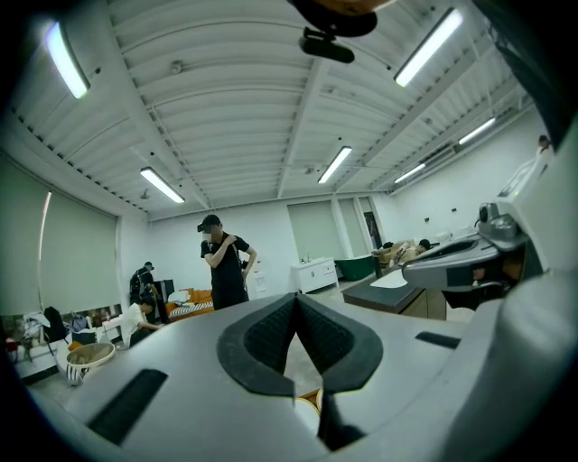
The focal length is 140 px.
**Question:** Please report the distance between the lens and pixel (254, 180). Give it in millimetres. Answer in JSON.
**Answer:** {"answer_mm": 2826}

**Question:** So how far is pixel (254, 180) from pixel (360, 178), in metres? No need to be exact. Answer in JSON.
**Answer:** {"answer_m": 3.05}

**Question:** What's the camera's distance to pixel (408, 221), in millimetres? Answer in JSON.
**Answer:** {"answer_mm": 4336}

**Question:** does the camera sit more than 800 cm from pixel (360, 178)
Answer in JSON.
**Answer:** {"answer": false}

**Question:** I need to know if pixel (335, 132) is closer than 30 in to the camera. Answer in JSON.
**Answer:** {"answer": false}

